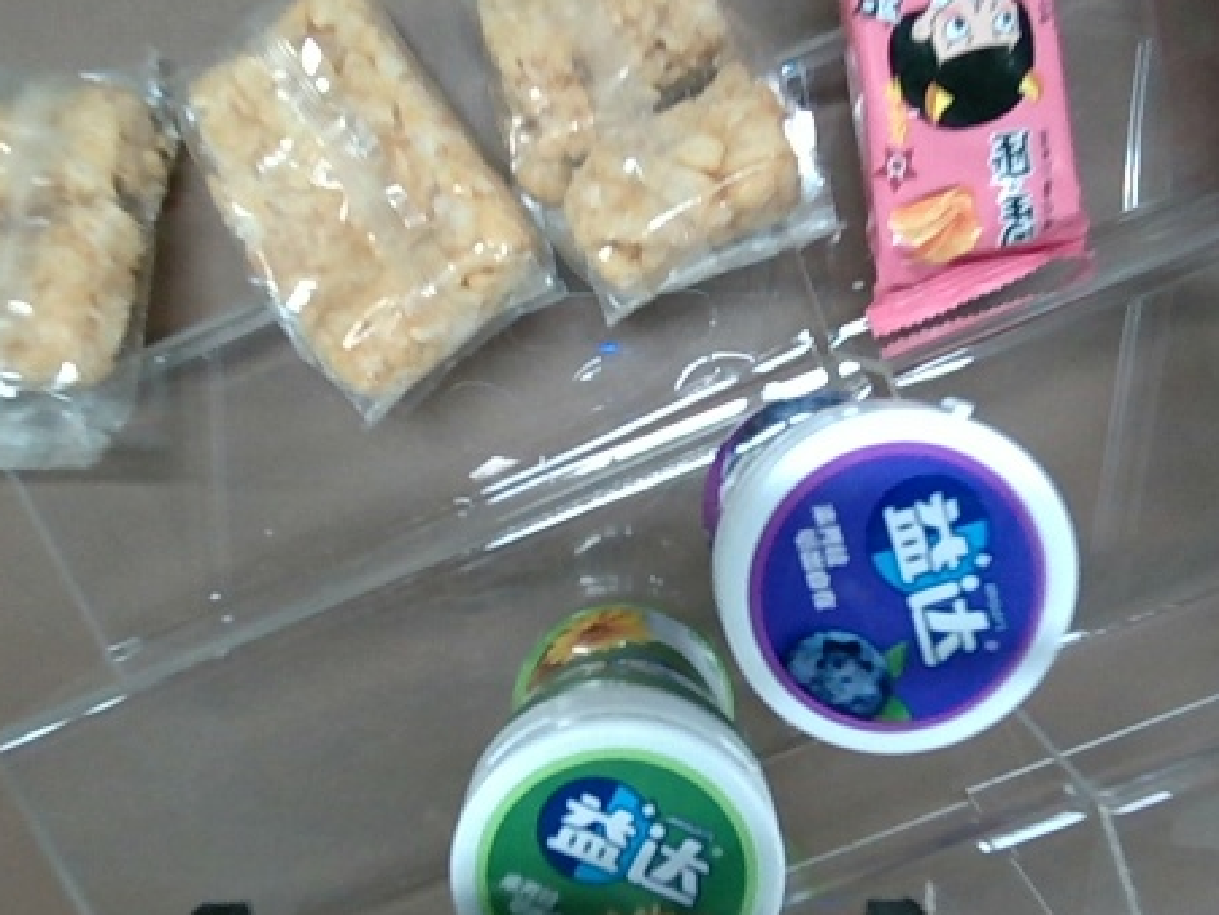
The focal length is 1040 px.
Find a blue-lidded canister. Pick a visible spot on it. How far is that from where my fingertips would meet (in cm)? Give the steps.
Where the fingertips would meet: pixel (569, 912), depth ≈ 15.5 cm
Blue-lidded canister: pixel (894, 573), depth ≈ 15.6 cm
Ahead = object depth - fingertip depth = 15.6 - 15.5 = 0.1 cm
Right of the fingertips ≈ 4.9 cm
Down from the fingertips ≈ -5.1 cm
Straight-line distance = √(ahead² + right² + down²) = √(0.1² + 4.9² + (-5.1)²) = 7.1 cm
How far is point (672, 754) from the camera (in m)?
0.164
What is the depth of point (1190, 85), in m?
0.301
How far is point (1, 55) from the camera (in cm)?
30.6
